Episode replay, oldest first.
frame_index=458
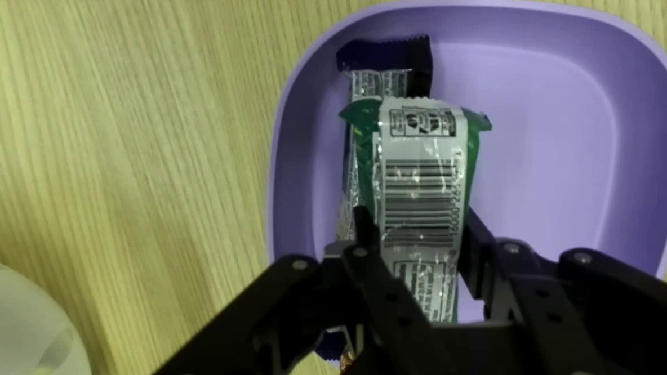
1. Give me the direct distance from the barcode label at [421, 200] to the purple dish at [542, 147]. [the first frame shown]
Around 0.101 m.
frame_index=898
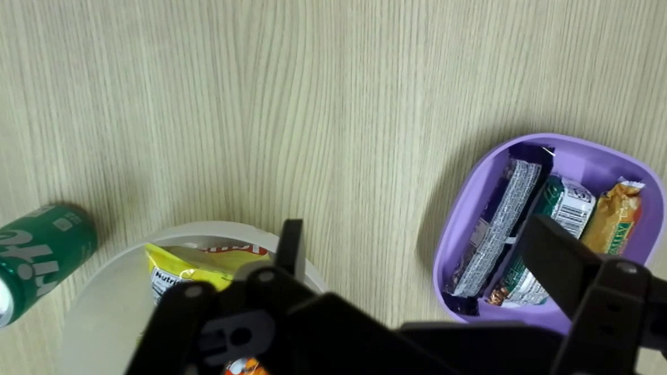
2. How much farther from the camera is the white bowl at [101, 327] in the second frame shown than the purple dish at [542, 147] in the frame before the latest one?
0.127 m.
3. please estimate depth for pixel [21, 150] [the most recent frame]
Around 0.331 m.
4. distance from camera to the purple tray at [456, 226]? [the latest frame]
Around 0.368 m.
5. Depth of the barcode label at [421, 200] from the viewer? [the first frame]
Around 0.144 m.
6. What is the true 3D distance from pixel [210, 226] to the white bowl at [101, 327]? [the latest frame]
Around 0.146 m.
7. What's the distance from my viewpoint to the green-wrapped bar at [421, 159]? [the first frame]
Around 0.140 m.
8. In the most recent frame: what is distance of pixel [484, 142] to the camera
Around 0.348 m.
